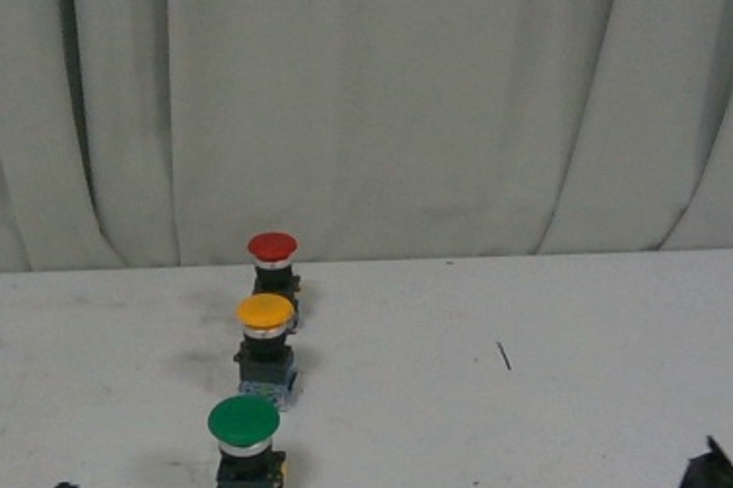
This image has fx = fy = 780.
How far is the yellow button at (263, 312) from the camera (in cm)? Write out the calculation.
Real size: about 3.5 cm
Opposite edges: (238, 312), (292, 312)
Size in the image = 292 - 238 = 54 px
Depth = focal length * real size / size in the image = 780 * 3.5 / 54 = 50.6 cm
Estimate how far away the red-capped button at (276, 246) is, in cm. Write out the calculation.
Real size: about 3.6 cm
Opposite edges: (247, 246), (296, 246)
Size in the image = 296 - 247 = 49 px
Depth = focal length * real size / size in the image = 780 * 3.6 / 49 = 57.3 cm
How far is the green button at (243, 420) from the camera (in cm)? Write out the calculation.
Real size: about 3.6 cm
Opposite edges: (209, 420), (279, 420)
Size in the image = 279 - 209 = 70 px
Depth = focal length * real size / size in the image = 780 * 3.6 / 70 = 40.1 cm
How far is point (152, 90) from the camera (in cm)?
60.5
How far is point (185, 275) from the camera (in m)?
0.699
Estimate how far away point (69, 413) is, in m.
0.534
